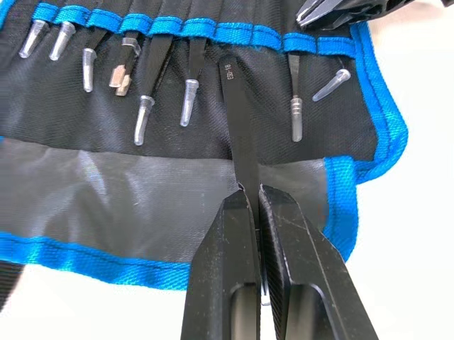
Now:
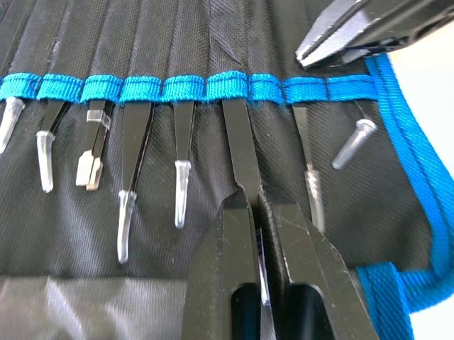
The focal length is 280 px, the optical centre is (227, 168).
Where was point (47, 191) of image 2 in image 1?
[87, 92]
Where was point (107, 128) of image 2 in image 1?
[137, 54]
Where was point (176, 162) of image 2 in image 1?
[187, 80]
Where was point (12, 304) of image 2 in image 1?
[53, 164]
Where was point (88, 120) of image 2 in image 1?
[123, 44]
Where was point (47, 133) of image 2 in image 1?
[92, 51]
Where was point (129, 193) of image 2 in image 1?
[149, 99]
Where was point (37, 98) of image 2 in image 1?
[87, 25]
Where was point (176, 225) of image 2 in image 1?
[182, 124]
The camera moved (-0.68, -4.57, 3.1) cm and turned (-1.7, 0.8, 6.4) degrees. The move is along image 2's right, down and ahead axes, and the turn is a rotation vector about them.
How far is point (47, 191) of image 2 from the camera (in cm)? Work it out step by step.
Match in image 1: (87, 92)
Lens distortion: small
Without the rotation = (87, 92) rotated by (1.7, -0.8, -6.4) degrees = (73, 99)
Disparity in y = 99 - 191 = -92 px
Pixels from centre = 99 - 168 = -69 px
Depth = (focal length · move down - pixels from centre · move ahead) / disparity = (280 · (-4.57) - (-69) · 3.1) / (-92) = (-1279.6 - (-213.9)) / (-92) = -1065.7 / (-92) = 11.6 cm
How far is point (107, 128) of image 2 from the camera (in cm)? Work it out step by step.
Match in image 1: (137, 54)
Lens distortion: small
Without the rotation = (137, 54) rotated by (1.7, -0.8, -6.4) degrees = (119, 55)
Disparity in y = 55 - 128 = -73 px
Pixels from centre = 55 - 168 = -113 px
Depth = (focal length · move down - pixels from centre · move ahead) / disparity = (280 · (-4.57) - (-113) · 3.1) / (-73) = (-1279.6 - (-350.3)) / (-73) = -929.3 / (-73) = 12.7 cm
